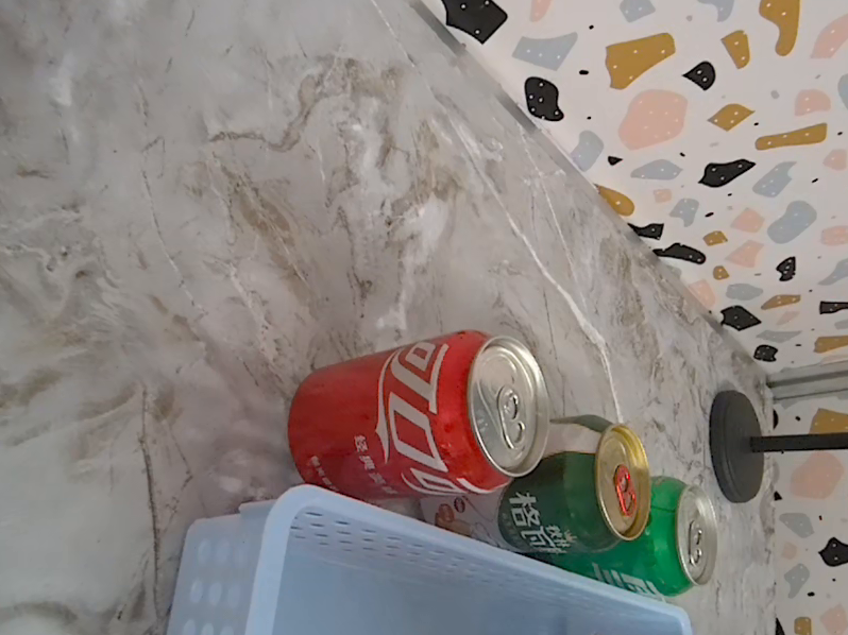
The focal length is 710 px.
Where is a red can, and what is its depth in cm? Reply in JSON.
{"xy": [420, 418], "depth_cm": 28.8}
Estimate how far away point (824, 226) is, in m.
0.64
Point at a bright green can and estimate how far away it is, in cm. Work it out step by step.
Pixel: (654, 564)
Endpoints: (614, 584), (712, 503)
Apparent size = √((712 − 614)² + (584 − 503)²) = 127 px
Actual size ≈ 7.2 cm
Distance from the camera = focal length × actual size ÷ apparent size = 710 × 7.2 ÷ 127 = 40.3 cm
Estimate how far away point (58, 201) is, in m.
0.28
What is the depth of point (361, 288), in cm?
39.9
